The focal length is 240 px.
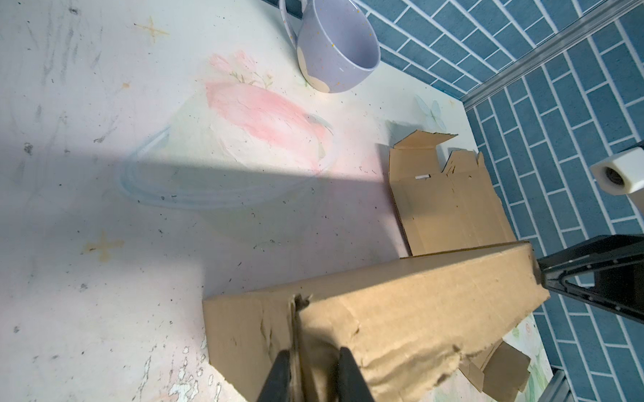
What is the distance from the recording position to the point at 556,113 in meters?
0.67

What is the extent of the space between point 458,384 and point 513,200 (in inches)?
21.79

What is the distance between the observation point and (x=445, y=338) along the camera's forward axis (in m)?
0.13

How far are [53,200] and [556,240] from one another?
0.94m

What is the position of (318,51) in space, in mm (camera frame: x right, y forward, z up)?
(-6, 326, 178)

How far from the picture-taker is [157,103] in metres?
0.24

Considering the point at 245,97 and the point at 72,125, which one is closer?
the point at 72,125

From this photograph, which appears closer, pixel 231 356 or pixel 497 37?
pixel 231 356

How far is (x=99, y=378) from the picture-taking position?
0.16 metres

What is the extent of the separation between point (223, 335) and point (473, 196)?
0.64 m

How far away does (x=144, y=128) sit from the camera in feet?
0.75

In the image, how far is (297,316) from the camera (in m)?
0.09

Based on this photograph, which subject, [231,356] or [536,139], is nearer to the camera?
[231,356]

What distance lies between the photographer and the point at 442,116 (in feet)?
2.14

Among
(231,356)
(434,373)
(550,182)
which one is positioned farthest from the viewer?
(550,182)

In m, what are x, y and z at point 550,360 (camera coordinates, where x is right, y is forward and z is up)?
(0.606, 0.643, -0.397)

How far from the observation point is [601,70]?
2.006ft

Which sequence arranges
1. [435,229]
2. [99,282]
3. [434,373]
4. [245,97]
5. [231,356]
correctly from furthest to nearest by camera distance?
[435,229] > [245,97] > [99,282] > [231,356] > [434,373]

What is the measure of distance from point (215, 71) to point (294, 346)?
12.14 inches

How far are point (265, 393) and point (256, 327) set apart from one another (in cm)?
4.8

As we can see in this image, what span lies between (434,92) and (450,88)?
0.13 m

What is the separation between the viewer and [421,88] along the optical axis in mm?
627

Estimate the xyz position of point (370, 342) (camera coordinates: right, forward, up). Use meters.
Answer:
(0.020, 0.100, -0.056)
